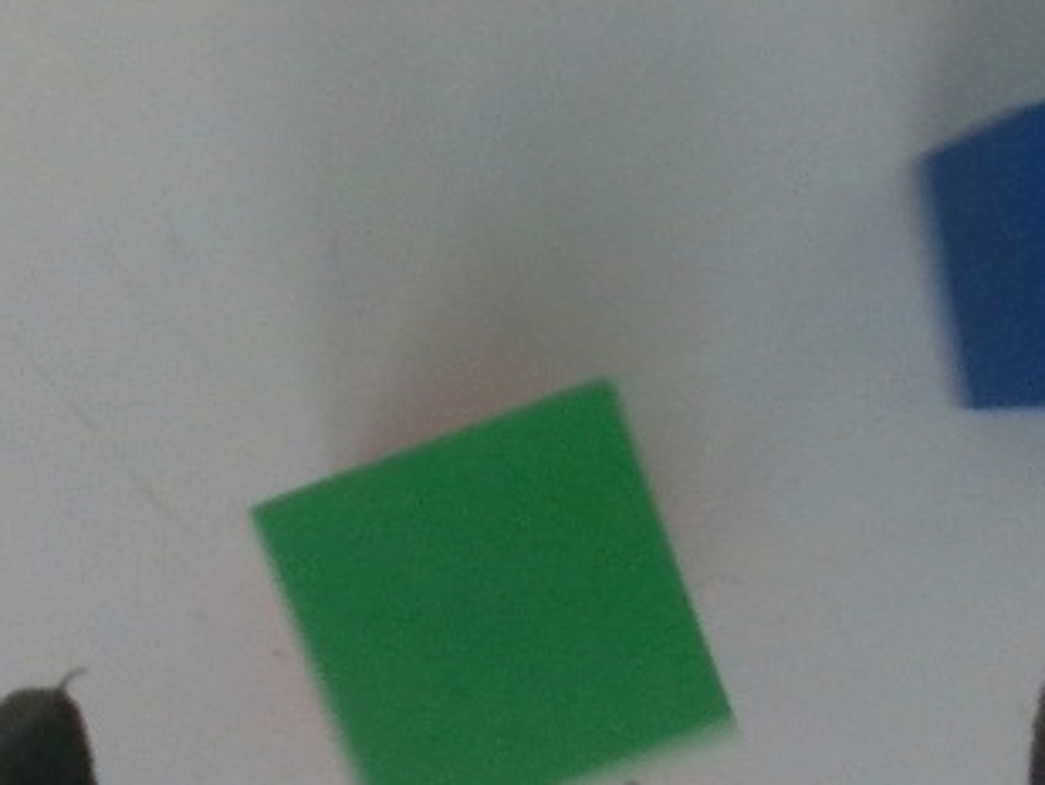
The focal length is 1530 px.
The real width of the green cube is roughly 0.049 m.
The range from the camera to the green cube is 0.203 m.
